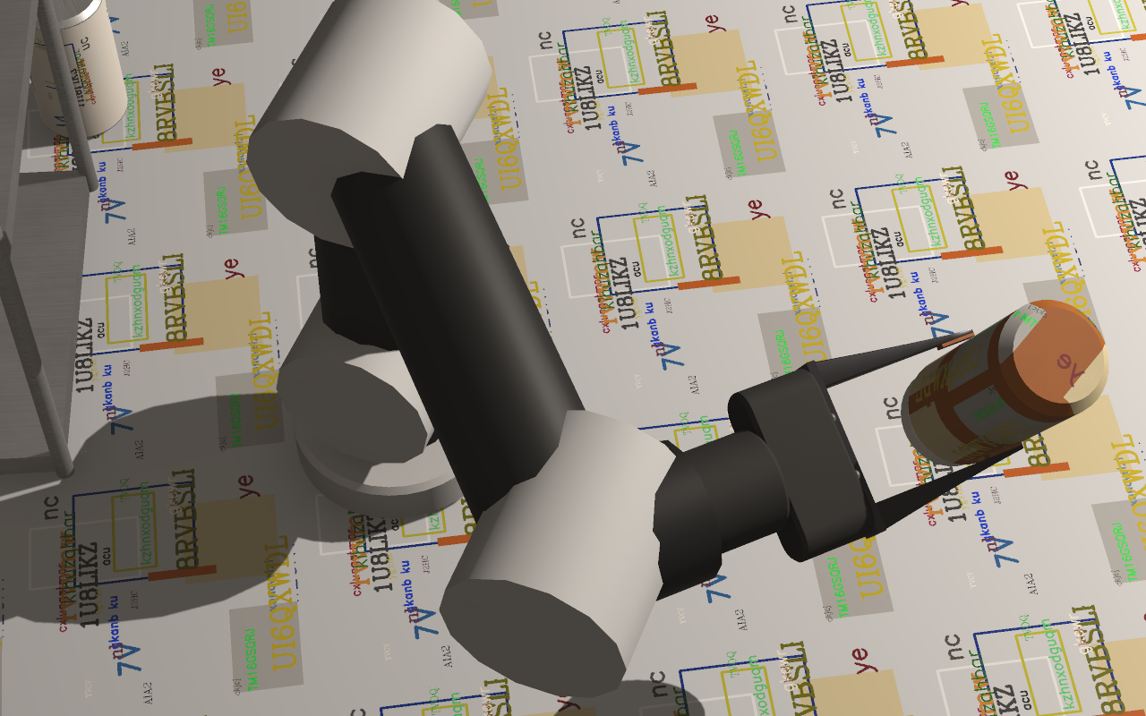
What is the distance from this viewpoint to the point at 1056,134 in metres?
1.872

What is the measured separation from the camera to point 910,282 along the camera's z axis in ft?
5.872

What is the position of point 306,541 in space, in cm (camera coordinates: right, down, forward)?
(-17.6, 12.1, 166.6)

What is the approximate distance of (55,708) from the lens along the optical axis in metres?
1.594

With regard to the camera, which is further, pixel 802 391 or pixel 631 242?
pixel 631 242

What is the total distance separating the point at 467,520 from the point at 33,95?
0.516m

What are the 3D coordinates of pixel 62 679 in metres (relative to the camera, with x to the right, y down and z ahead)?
(-0.325, 0.204, 1.606)

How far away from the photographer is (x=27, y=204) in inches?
71.81

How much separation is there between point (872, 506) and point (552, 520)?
197mm

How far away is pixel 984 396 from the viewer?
1390mm

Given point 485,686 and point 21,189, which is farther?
point 21,189

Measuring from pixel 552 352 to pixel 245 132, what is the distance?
1.928 feet

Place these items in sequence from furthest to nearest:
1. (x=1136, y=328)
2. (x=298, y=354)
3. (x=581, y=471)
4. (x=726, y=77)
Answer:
(x=726, y=77) > (x=1136, y=328) > (x=298, y=354) > (x=581, y=471)

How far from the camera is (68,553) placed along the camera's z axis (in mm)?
1664

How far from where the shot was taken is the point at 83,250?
71.52 inches

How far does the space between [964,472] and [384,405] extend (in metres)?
0.378

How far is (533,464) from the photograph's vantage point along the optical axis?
1.326 m
